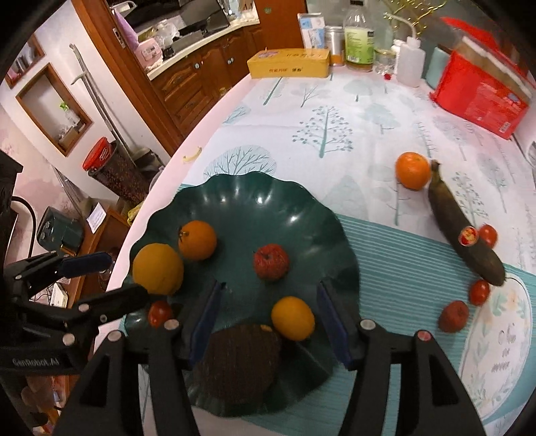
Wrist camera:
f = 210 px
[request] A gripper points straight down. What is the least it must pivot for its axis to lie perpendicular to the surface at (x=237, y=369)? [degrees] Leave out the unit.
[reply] 14
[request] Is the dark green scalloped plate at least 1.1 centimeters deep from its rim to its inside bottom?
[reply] yes
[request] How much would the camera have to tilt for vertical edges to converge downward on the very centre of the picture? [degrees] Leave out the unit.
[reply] 31
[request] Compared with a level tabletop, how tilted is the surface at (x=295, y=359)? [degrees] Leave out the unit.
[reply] 18
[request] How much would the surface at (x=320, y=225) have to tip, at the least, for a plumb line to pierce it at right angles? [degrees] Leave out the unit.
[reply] 30
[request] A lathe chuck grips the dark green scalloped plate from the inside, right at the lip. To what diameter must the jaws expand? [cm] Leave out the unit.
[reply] 21.9
